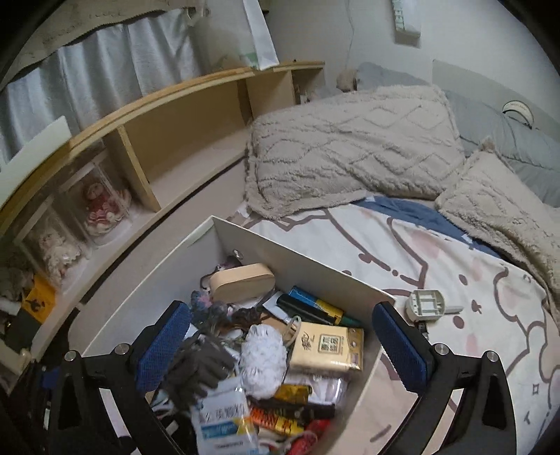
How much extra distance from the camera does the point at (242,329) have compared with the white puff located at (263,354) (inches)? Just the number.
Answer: 3.0
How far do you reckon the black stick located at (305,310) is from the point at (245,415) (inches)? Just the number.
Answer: 5.7
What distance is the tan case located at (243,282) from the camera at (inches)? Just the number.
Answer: 10.3
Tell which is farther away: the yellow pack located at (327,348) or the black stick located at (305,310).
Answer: black stick
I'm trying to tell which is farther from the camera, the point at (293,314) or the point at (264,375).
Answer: point at (293,314)
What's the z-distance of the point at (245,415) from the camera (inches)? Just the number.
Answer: 5.8
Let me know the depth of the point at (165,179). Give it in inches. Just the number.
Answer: 25.0
